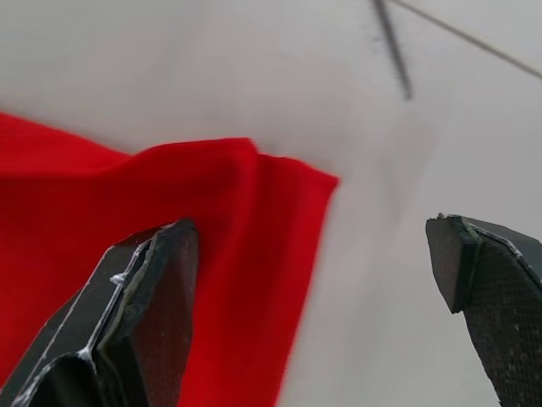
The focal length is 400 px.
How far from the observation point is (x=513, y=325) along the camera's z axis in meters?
0.070

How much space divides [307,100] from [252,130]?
0.018 meters

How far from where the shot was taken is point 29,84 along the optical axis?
100mm

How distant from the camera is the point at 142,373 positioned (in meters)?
0.062

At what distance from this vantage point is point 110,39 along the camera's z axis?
105mm

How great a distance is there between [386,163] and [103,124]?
7.7 cm

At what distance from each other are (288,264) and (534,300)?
0.058m

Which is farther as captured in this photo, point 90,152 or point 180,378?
point 90,152

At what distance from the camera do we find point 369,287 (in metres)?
0.106

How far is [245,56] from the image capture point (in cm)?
10.9

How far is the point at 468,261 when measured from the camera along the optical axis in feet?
0.264

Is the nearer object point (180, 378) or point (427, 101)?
point (180, 378)

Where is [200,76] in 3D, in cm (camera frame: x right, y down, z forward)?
(-1.9, -3.4, 10.6)

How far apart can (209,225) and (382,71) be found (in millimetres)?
67

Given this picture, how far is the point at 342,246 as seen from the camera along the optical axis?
0.107m

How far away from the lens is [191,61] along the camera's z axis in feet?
0.350

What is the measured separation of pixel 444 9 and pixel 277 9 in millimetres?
52

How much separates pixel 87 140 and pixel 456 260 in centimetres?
9.1

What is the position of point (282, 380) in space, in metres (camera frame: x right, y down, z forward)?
(0.003, 0.045, 0.104)

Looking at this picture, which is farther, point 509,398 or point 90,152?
point 90,152

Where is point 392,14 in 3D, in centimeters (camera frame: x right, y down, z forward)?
(3.7, -5.7, 11.5)
